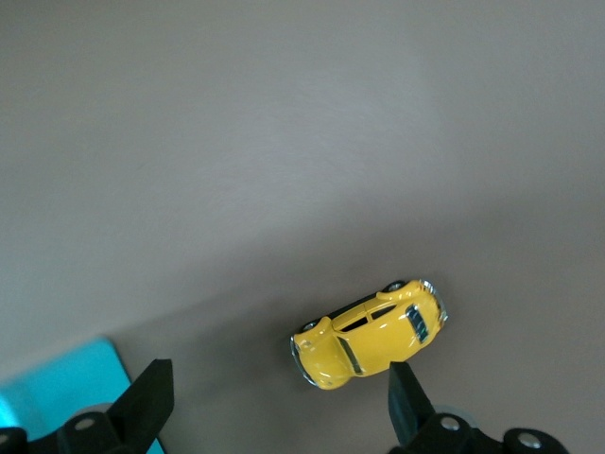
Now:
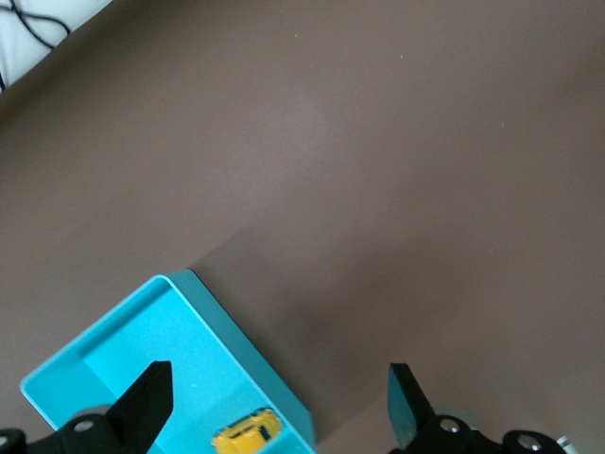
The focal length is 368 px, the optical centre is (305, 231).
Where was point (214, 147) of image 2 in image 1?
[211, 125]
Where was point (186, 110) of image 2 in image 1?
[176, 39]
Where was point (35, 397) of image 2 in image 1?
out of view
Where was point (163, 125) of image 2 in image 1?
[123, 56]
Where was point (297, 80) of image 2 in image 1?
[407, 37]
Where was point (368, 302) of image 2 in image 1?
out of view
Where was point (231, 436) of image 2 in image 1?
out of view
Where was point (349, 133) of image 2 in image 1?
[479, 168]
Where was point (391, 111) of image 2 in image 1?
[574, 145]
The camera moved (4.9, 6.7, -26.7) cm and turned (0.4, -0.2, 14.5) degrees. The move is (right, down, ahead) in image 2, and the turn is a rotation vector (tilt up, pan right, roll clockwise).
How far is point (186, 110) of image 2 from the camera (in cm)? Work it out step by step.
Match in image 1: (176, 39)
Lens distortion: small
Corrected for the turn = (176, 39) rotated by (-0.4, 0.2, -14.5) degrees = (134, 81)
Parallax in x = 134 - 186 = -52 px
Pixels from centre = 134 - 305 = -171 px
Depth = (focal length * move right - pixels from centre * move ahead) / parallax = (368 * 4.9 - (-171) * (-26.7)) / (-52) = (1803.2 - 4565.7) / (-52) = -2762.5 / (-52) = 53.1 cm
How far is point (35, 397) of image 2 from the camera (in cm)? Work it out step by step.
Match in image 1: out of view, so can't triangulate
Estimated depth ~ 46.3 cm
